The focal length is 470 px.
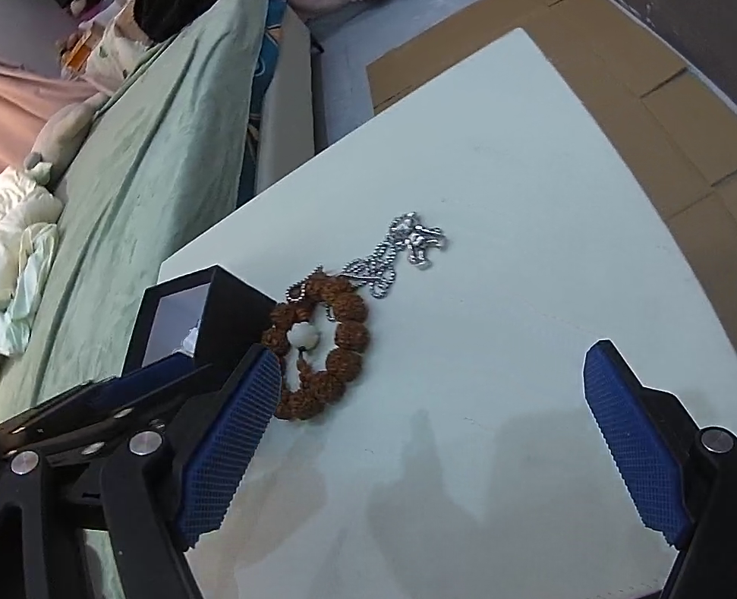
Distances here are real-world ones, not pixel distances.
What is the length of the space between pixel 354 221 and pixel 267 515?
21.0 cm

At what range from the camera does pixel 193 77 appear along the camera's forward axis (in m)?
0.865

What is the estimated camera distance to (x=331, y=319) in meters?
0.303

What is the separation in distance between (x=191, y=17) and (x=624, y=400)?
5.315ft

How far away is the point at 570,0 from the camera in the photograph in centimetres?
92.3

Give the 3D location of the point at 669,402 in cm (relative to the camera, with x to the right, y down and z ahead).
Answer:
(5.9, 2.3, 7.9)

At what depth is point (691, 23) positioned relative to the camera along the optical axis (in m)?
0.560

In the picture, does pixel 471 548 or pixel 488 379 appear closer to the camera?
pixel 471 548

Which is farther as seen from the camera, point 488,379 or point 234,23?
point 234,23

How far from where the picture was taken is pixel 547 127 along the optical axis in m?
0.255

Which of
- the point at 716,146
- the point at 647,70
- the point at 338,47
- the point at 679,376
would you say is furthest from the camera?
the point at 338,47

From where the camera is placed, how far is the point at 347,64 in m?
1.432

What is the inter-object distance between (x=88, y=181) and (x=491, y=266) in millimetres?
1208

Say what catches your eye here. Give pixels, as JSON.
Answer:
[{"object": "bracelet", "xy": [323, 346]}]

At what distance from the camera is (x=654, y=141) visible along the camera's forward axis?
65.9cm

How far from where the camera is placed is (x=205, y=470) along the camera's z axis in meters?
0.077

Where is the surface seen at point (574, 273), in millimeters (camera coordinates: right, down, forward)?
(100, -11, 211)

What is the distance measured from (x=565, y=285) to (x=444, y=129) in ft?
0.521
